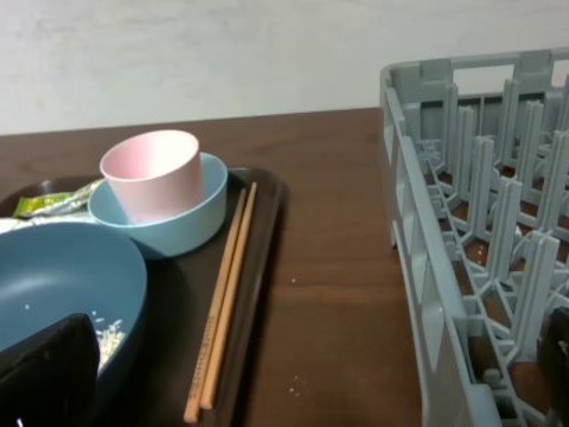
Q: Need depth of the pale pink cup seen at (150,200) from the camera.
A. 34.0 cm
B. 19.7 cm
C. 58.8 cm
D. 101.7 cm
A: A.
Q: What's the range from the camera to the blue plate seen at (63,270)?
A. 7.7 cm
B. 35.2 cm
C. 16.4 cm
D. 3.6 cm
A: B.
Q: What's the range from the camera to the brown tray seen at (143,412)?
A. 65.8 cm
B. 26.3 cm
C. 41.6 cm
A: B.
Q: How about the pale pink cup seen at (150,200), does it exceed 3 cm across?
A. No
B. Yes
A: B.
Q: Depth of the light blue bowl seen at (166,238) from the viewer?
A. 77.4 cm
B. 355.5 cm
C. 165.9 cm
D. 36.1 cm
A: D.
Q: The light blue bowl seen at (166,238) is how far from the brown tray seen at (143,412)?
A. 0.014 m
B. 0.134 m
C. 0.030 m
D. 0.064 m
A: B.
